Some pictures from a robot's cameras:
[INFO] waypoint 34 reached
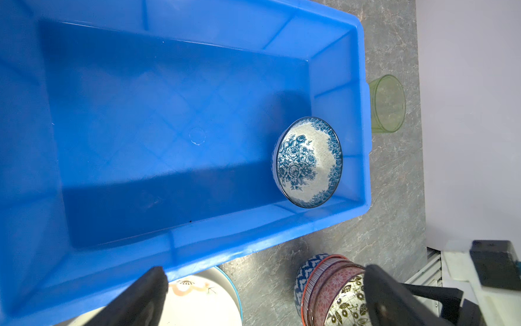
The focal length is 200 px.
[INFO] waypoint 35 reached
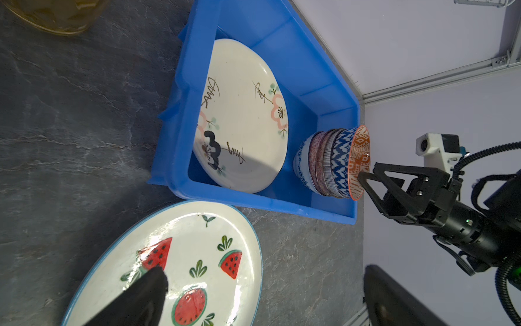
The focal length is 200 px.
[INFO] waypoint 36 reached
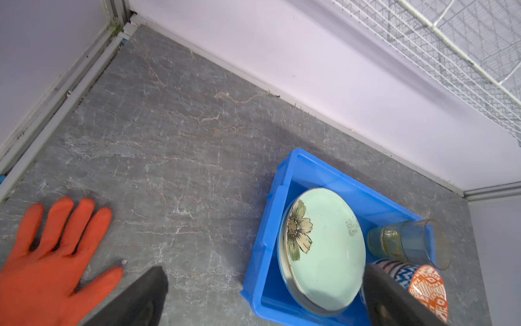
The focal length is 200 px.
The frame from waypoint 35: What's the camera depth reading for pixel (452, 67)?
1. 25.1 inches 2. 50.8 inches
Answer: 1
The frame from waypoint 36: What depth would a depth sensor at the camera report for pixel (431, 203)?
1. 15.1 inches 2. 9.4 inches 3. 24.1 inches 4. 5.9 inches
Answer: 3
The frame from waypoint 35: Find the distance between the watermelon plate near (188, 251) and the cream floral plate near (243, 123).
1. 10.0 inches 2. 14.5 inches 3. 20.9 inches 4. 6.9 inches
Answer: 4
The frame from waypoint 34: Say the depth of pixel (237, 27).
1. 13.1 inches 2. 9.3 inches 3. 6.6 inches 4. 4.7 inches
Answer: 2
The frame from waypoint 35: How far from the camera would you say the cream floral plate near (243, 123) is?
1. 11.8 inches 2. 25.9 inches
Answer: 1
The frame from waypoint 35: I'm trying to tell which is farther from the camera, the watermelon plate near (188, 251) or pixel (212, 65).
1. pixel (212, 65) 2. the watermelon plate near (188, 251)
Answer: 1
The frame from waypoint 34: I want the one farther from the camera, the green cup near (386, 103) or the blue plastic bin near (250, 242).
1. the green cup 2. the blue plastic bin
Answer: 1
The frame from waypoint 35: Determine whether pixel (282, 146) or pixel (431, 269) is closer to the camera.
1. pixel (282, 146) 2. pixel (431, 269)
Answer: 1
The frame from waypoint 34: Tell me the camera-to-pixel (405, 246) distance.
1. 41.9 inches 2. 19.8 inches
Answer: 2
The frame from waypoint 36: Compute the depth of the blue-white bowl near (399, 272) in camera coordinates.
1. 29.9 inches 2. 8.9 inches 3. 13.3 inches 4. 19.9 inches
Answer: 3
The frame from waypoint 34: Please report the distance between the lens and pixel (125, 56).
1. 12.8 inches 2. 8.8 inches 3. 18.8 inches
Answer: 2
